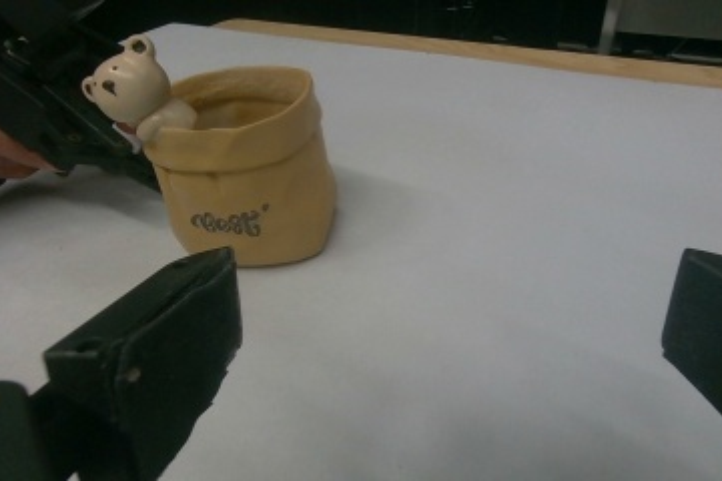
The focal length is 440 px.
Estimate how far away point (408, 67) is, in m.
0.40
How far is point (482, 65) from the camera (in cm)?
39.0
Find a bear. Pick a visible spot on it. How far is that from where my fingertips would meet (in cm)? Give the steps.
Where the fingertips would meet: pixel (441, 265), depth ≈ 11.2 cm
Bear: pixel (127, 85), depth ≈ 15.9 cm
Ahead = object depth - fingertip depth = 15.9 - 11.2 = 4.7 cm
Right of the fingertips ≈ -11.1 cm
Down from the fingertips ≈ -6.4 cm
Distance = √(ahead² + right² + down²) = √(4.7² + (-11.1)² + (-6.4)²) = 13.6 cm
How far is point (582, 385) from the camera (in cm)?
15.8
